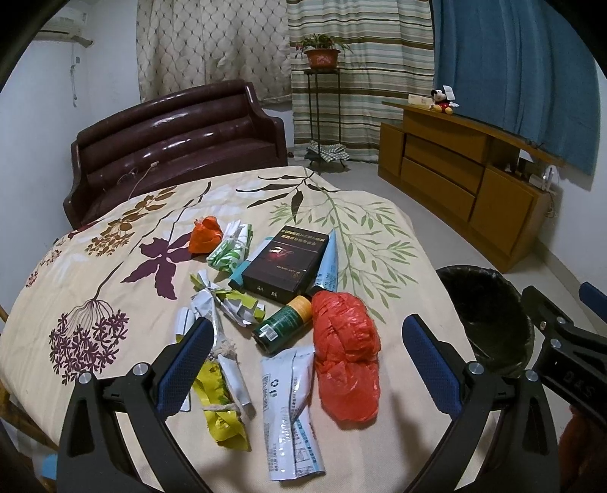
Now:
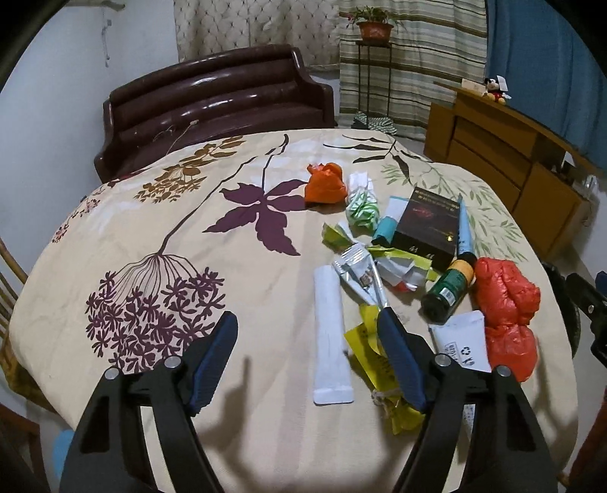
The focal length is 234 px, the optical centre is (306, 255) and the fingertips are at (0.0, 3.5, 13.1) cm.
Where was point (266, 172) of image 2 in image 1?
[175, 226]
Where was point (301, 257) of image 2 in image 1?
[177, 300]
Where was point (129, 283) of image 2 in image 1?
[75, 321]
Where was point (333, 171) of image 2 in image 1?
[206, 226]
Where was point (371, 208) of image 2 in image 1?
[231, 254]
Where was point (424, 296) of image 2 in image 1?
[253, 332]
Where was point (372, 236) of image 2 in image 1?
[229, 280]
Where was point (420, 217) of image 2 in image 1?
[273, 257]
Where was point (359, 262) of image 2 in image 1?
[204, 304]
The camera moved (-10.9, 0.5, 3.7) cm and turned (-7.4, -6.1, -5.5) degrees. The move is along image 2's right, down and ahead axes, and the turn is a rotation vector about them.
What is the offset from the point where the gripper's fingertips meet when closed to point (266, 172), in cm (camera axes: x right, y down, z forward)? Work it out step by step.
In image 1: (175, 226)
Lens distortion: too large to triangulate
Estimated depth ≈ 29.4 cm
Right of the camera ≈ -5.4 cm
Down from the camera ≈ -11.0 cm
Offset = (right, down, depth) - fingertips = (-5.4, -11.0, 29.4) - (0.0, 3.5, 13.1) = (-5.4, -14.5, 16.3) cm
Would the fingertips close on that exact spot? no
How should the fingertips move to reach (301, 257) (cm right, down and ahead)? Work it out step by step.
In image 1: (177, 300)
Lens distortion: too large to triangulate
Estimated depth ≈ 19.2 cm
Right of the camera = (x - centre x) × depth / focal length = (301 - 306) × 19.2 / 234 = -0.4 cm
Down from the camera = (y - centre y) × depth / focal length = (257 - 255) × 19.2 / 234 = 0.2 cm
Offset = (right, down, depth) - fingertips = (-0.4, 0.2, 19.2) - (0.0, 3.5, 13.1) = (-0.4, -3.3, 6.1) cm
Would the fingertips close on that exact spot? no
